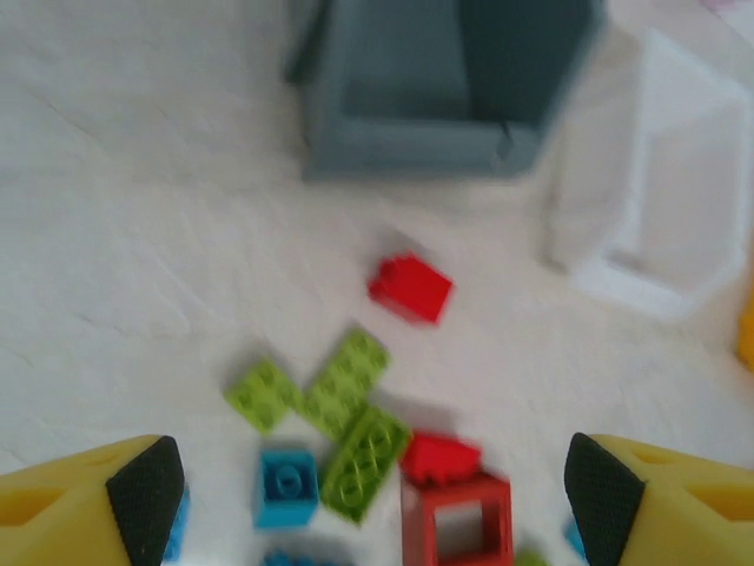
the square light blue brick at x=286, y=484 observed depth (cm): 25.8
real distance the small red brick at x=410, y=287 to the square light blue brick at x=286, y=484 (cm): 13.3
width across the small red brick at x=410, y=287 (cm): 5.0
